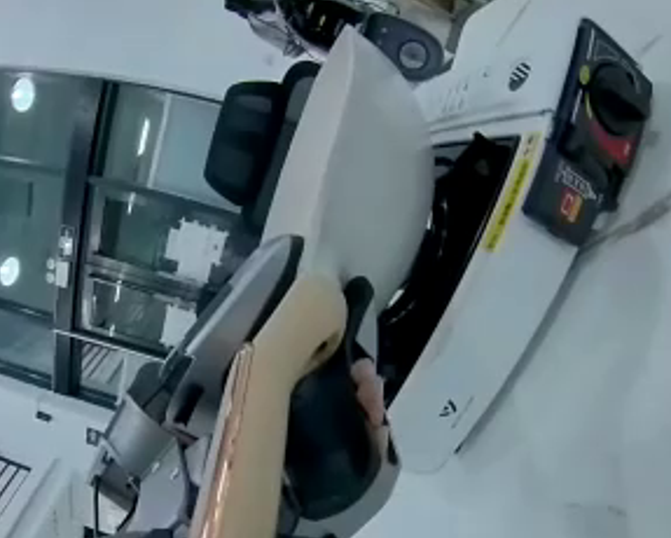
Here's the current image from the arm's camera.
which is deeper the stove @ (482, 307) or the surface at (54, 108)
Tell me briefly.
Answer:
Looks like the surface at (54, 108).
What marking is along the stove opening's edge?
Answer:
A yellow strip with dark print
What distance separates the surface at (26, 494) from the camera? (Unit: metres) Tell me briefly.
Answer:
About 2.45 m from the camera.
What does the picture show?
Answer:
A tilted indoor view shows a pale rounded object and a beige arm-like part in front of a white portable stove with a black knob panel, with dark-framed glass doors behind.
